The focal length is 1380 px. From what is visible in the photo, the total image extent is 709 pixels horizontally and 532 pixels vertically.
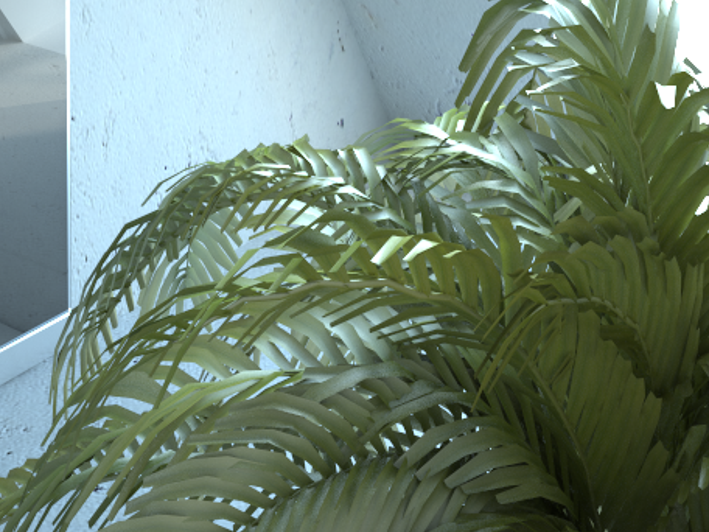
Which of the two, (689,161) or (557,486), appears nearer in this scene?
(689,161)

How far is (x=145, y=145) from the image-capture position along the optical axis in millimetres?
2100

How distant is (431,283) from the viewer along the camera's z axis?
867mm

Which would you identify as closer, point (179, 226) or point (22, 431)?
point (179, 226)

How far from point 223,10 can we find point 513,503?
54.0 inches

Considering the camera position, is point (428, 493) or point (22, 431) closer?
point (428, 493)

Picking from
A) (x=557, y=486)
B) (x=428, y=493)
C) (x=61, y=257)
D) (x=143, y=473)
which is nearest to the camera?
(x=428, y=493)

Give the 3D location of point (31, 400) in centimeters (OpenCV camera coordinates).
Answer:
(-46, 19, 195)

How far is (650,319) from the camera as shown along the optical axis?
0.90 m

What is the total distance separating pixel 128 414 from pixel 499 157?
1.05 feet

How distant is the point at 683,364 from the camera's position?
0.93m

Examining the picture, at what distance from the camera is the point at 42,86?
186 centimetres

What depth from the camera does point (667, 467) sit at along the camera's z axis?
107cm

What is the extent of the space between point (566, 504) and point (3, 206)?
1110mm

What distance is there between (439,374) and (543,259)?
203mm

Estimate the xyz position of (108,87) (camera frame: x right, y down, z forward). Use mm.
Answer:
(-359, -259, 1978)

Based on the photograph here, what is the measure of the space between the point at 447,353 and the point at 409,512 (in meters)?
0.12

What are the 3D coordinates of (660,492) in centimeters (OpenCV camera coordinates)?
(21, 15, 97)

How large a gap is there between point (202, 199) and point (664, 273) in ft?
1.12

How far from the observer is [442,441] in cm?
91

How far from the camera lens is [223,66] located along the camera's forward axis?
7.28 ft

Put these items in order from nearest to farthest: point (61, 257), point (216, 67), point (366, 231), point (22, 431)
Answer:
point (366, 231), point (22, 431), point (61, 257), point (216, 67)

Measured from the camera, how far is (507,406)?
0.97m
